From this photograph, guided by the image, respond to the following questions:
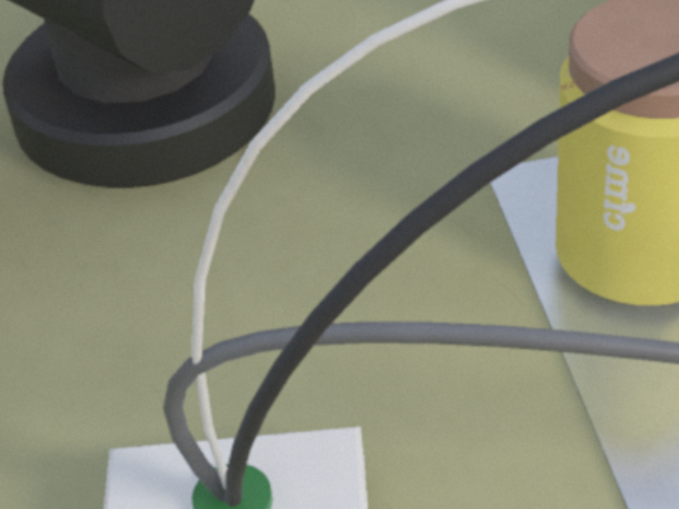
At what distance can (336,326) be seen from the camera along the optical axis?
452 mm

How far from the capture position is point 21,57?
2.482 ft

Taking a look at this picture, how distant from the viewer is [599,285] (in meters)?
0.62

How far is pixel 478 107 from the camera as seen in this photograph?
75.0 centimetres

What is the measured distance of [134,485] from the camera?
54.1 centimetres

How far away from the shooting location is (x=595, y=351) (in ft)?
1.45

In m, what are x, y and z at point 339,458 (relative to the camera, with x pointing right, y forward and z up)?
(0.000, 0.543, -0.078)

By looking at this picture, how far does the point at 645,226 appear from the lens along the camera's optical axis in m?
0.59

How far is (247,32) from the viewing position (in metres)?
0.76

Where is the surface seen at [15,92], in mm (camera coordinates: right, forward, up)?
(-167, 733, 84)

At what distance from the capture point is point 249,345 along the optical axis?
0.46 metres

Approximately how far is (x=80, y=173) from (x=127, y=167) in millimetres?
26

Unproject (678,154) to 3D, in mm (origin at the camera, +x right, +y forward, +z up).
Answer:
(136, 563, 40)

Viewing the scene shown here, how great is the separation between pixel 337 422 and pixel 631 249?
0.14 meters
